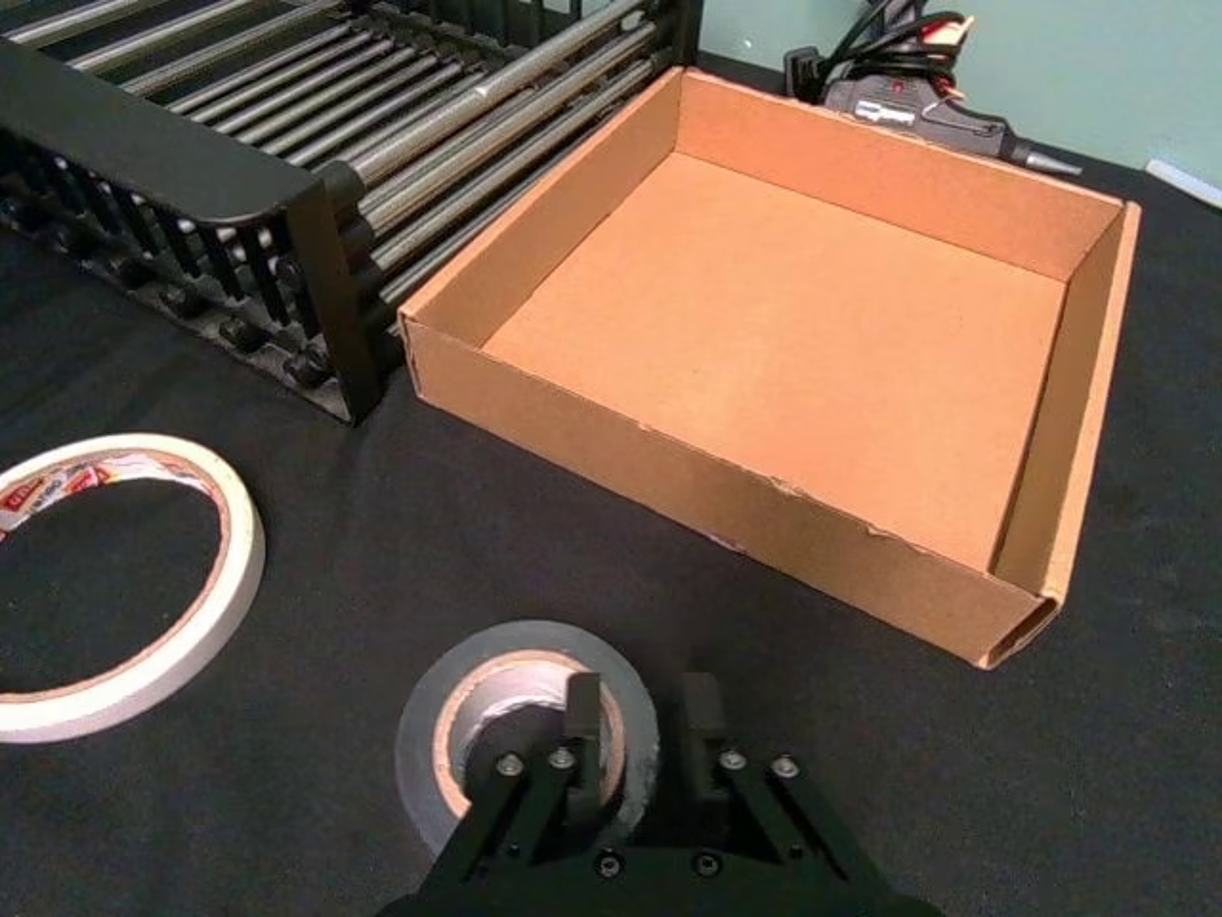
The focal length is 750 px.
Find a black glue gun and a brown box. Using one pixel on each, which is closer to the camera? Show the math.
Black glue gun: pixel (917, 98), depth ≈ 35.1 cm
Brown box: pixel (707, 505), depth ≈ 22.2 cm
Comparison: 22.2 < 35.1
Closer: brown box
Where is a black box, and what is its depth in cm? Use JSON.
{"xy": [174, 161], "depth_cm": 19.4}
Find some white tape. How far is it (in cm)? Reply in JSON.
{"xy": [231, 595], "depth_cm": 20.4}
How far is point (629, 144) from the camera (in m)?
0.321
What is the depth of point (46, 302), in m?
0.290
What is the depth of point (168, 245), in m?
0.280
